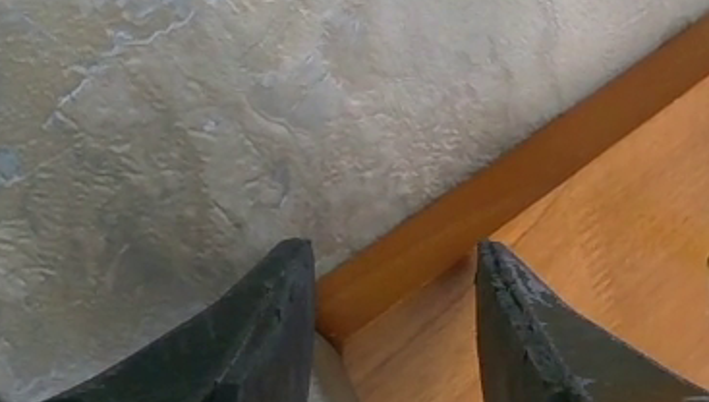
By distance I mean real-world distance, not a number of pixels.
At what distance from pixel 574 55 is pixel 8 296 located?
122mm

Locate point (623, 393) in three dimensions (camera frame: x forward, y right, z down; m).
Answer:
(0.080, 0.025, 0.018)

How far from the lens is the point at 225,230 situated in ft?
0.489

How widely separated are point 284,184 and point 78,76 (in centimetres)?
4.2

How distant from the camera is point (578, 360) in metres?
0.089

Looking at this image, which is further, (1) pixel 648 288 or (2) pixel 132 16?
(1) pixel 648 288

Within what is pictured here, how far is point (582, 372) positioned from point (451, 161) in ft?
0.295

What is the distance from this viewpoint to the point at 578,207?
16.7cm

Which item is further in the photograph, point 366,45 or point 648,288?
point 648,288

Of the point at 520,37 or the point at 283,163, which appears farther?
the point at 520,37

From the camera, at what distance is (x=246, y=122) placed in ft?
0.472

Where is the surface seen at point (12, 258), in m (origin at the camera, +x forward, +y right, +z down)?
(0.131, -0.051, 0.008)

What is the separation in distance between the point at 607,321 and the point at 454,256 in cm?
5.0

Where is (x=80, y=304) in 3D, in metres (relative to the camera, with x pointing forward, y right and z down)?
(0.139, -0.043, 0.016)

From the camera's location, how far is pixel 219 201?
146 mm

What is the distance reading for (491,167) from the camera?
0.174 m

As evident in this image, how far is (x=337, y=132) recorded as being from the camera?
154 millimetres

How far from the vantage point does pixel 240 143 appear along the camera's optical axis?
0.145m

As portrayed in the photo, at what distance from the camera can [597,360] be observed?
9.0 cm

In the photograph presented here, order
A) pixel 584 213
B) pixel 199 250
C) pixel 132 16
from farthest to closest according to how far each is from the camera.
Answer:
pixel 584 213 → pixel 199 250 → pixel 132 16

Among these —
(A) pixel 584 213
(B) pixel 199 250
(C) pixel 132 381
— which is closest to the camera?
(C) pixel 132 381

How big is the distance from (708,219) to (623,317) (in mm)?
33
